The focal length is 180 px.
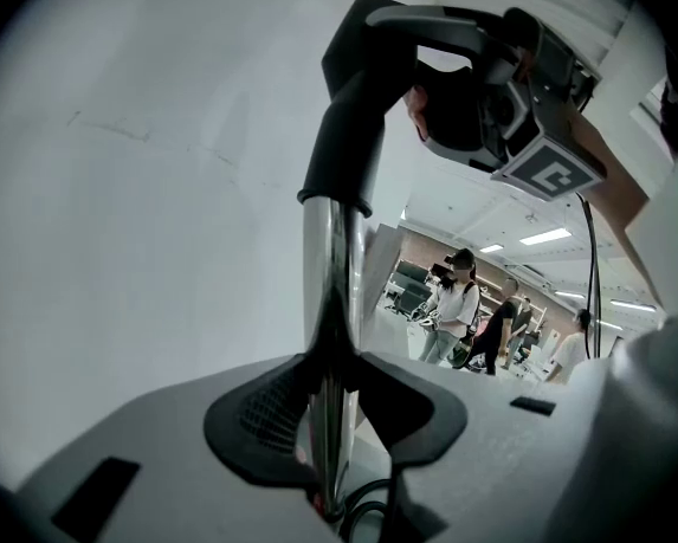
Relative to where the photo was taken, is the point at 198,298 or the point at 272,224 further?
the point at 272,224

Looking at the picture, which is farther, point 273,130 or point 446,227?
point 446,227

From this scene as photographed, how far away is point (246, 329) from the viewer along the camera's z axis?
1.223 feet

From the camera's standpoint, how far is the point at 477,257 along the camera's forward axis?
544.9cm

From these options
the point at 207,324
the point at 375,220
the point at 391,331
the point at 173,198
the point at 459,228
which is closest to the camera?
the point at 173,198

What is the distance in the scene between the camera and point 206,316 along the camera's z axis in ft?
0.861

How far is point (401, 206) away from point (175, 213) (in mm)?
1590

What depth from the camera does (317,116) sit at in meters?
0.281

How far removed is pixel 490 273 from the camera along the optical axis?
5347 mm

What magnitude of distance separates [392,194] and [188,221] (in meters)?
1.056

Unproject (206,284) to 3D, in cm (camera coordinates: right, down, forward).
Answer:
(-20.9, 2.1, 24.3)

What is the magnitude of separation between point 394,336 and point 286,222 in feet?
3.894

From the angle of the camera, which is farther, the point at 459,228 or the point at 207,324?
the point at 459,228

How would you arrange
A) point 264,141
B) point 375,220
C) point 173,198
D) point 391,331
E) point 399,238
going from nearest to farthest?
point 173,198
point 264,141
point 399,238
point 375,220
point 391,331

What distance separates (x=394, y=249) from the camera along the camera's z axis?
80.2 centimetres

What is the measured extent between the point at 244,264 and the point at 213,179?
156 millimetres

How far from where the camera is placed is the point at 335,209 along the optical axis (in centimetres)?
10.2

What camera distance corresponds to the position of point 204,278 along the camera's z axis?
23.6cm

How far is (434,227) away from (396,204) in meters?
5.220

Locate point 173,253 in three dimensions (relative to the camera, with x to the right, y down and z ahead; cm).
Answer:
(-21.4, -2.3, 18.0)

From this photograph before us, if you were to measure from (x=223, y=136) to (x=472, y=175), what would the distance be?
3.336 metres

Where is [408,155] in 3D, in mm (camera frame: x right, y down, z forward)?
(470, -774, 1029)

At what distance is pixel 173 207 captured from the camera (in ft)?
0.522
